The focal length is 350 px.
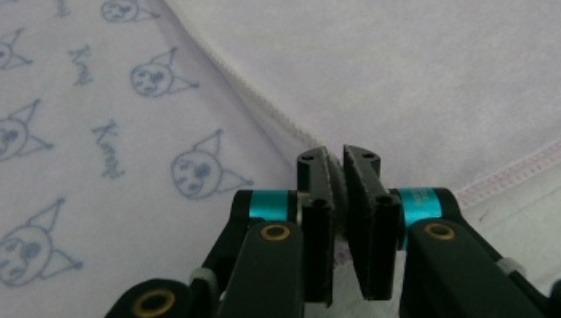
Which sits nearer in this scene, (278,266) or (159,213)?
(278,266)

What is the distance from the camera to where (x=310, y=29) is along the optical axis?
6.27 inches

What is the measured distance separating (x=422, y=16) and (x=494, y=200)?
92 millimetres

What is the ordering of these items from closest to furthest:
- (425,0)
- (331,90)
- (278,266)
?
(278,266)
(331,90)
(425,0)

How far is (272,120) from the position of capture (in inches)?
5.14

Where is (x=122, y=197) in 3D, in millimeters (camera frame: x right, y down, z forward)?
(-55, 13, 124)

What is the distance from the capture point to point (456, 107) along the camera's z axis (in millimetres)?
132

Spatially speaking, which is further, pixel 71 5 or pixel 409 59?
pixel 71 5

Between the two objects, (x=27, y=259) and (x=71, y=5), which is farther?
(x=71, y=5)

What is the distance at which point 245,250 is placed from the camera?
2.54 inches

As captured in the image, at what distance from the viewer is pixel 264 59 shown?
15.3cm

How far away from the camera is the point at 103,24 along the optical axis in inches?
6.82

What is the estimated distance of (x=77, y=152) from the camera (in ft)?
0.44

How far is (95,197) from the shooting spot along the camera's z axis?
12.5 centimetres

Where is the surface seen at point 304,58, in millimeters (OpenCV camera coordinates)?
(11, -44, 152)

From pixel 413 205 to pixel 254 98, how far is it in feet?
0.27

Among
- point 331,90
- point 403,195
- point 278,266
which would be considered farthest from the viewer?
point 331,90

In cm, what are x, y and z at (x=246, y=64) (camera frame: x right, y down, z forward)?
(-1.4, -4.1, 15.2)

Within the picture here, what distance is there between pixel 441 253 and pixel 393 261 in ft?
0.06

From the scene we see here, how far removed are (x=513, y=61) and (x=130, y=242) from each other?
16.5 cm

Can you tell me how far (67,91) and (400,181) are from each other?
0.14m

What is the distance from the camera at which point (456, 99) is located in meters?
0.13

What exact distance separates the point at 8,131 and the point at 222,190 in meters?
0.10
